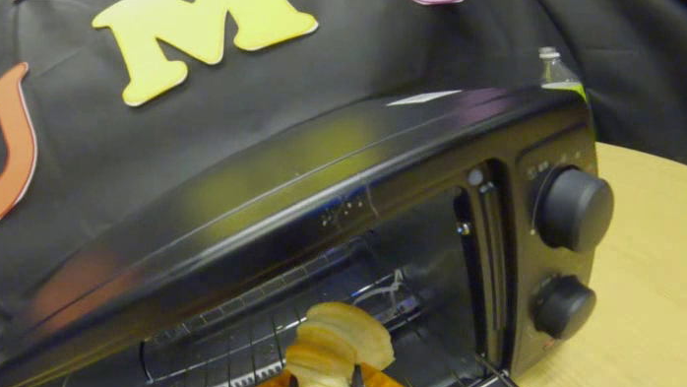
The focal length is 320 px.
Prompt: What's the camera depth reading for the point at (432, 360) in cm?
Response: 17.6 centimeters

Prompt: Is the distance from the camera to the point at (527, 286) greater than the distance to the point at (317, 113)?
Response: no

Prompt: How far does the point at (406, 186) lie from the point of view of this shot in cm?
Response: 8.8 centimeters

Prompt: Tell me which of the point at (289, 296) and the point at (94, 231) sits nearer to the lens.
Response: the point at (289, 296)

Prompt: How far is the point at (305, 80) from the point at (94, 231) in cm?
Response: 44.7 centimeters

